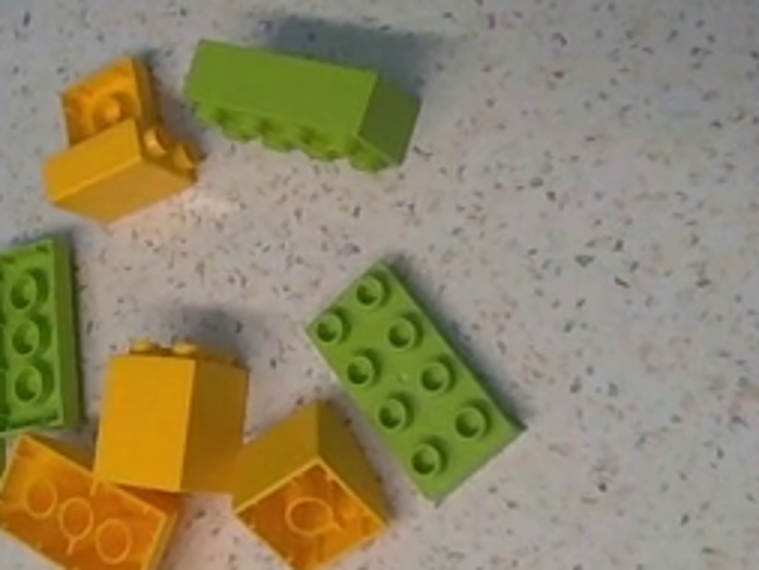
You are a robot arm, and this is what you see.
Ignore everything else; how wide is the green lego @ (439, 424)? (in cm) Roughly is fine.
It measures about 3cm.
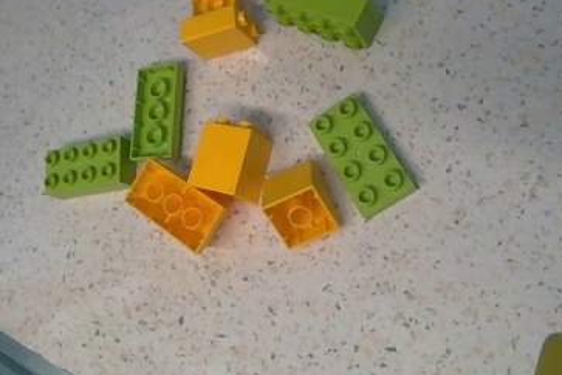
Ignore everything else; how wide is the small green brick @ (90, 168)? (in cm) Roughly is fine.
It measures about 3cm.
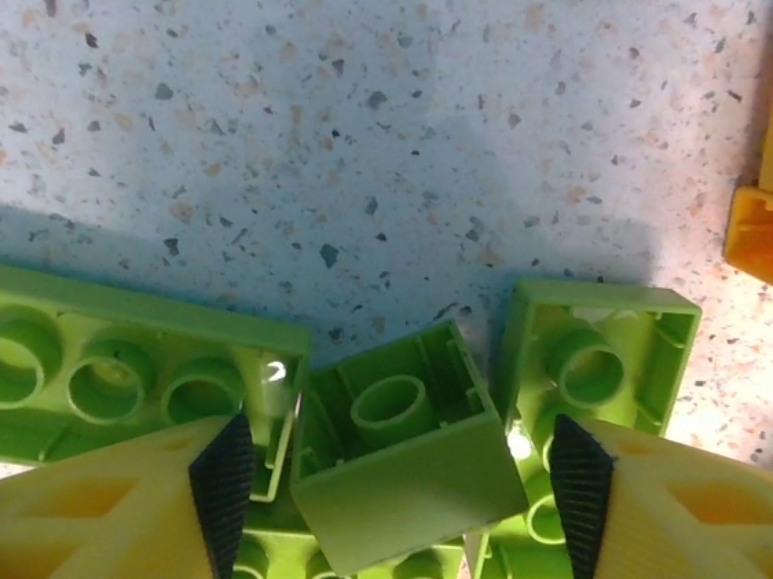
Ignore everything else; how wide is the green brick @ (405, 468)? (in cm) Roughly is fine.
It measures about 3cm.
